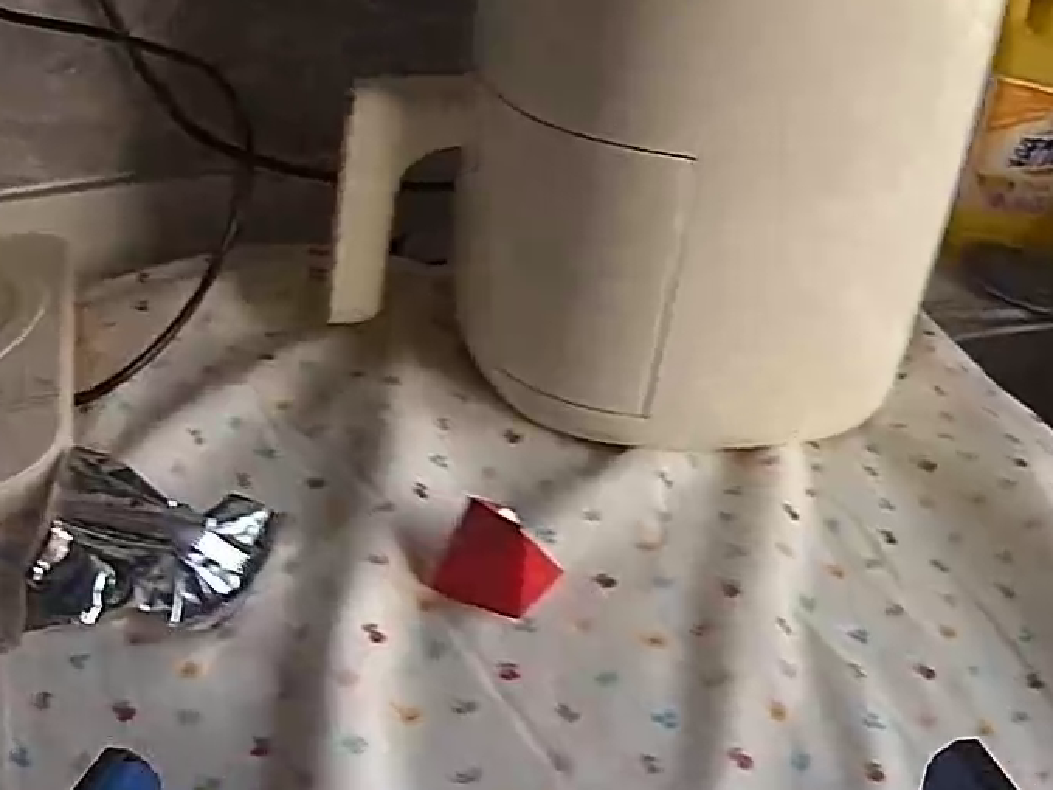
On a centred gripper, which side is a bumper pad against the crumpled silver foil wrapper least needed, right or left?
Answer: right
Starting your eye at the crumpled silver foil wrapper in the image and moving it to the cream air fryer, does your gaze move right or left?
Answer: right
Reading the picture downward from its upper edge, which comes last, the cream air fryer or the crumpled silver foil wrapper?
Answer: the crumpled silver foil wrapper
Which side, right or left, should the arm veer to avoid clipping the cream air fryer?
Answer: left
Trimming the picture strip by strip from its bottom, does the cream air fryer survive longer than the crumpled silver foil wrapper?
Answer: yes
